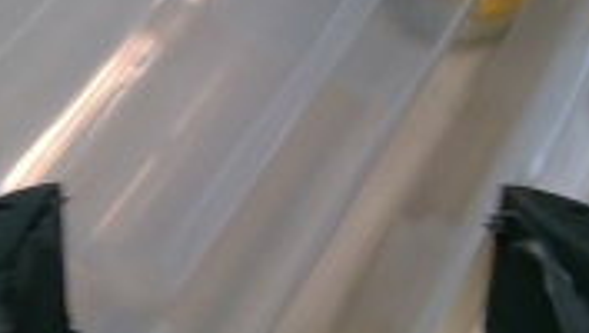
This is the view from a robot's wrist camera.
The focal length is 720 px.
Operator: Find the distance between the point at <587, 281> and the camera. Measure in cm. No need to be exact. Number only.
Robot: 8
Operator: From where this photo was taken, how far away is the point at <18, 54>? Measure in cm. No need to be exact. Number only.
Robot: 36
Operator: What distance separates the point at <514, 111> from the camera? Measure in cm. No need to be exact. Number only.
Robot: 36
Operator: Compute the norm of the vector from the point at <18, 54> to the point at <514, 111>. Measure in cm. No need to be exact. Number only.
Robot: 25
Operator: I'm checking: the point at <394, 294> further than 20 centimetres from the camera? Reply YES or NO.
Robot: YES
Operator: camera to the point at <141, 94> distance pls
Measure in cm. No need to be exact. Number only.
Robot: 35
